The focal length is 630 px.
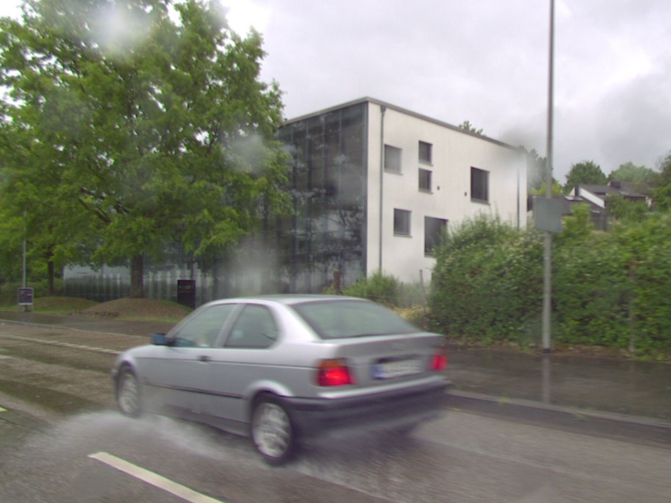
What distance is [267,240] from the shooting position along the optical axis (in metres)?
37.0

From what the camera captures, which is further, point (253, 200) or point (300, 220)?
point (300, 220)

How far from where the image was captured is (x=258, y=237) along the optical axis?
31.4m

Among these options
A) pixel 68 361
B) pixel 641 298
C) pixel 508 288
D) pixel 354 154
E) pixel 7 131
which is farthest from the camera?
pixel 354 154

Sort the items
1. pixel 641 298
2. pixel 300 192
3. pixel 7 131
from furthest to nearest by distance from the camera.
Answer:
pixel 300 192
pixel 7 131
pixel 641 298

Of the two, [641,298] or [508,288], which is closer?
[641,298]

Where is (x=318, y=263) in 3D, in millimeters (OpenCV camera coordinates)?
(-796, 589, 32821)

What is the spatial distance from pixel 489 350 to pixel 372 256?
26.3 m

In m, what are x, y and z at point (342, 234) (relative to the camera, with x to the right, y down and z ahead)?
(0.46, -0.83, 31.80)

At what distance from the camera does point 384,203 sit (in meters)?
31.4

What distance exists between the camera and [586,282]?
11626mm

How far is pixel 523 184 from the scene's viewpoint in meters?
39.9

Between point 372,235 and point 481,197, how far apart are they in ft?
32.8

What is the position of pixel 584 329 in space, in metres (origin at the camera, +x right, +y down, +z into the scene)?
(4.84, 1.47, 11.80)

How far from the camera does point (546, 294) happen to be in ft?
40.4

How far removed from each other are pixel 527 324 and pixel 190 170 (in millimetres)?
18384

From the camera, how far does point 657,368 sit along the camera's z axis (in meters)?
10.3

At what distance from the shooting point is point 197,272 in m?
42.6

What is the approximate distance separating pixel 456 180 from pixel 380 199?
20.9ft

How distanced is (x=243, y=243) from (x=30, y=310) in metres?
13.7

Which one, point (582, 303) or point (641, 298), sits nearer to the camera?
point (641, 298)

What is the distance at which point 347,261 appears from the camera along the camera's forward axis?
3146 cm

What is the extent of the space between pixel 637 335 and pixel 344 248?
71.8ft
